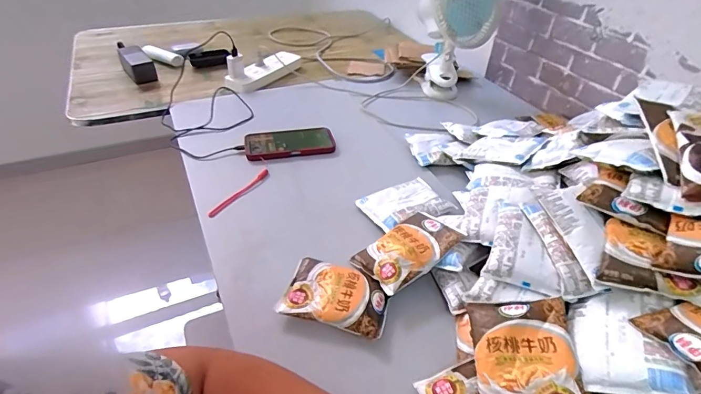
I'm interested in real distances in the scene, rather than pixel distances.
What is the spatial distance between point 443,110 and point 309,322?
0.647 metres

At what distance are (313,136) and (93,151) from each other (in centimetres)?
178.8

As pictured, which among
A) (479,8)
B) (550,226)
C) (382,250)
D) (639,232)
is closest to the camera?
(639,232)

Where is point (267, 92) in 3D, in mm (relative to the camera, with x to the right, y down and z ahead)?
(-201, -254, 989)

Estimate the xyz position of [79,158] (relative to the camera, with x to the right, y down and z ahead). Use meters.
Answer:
(-1.385, -0.194, 2.076)

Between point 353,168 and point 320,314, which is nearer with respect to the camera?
point 320,314

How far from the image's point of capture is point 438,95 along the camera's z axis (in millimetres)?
1017

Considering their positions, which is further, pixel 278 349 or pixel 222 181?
pixel 222 181

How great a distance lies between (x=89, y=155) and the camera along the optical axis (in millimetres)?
2088

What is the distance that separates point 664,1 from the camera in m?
0.700

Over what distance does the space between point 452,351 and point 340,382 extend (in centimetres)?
12.9

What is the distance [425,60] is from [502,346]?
80.1 centimetres

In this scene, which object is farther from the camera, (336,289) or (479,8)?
(479,8)

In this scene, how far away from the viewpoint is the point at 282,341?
46.9 cm

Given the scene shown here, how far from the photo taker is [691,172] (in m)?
0.395

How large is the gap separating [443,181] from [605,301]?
36.0 centimetres

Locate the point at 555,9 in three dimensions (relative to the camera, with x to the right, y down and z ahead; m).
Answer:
(0.444, -0.405, 0.880)

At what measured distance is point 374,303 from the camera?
482 mm

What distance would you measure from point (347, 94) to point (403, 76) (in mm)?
208

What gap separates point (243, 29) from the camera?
4.541 ft

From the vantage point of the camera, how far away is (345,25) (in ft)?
4.593

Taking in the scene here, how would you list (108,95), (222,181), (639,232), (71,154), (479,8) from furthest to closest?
1. (71,154)
2. (108,95)
3. (479,8)
4. (222,181)
5. (639,232)

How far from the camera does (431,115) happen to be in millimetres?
919
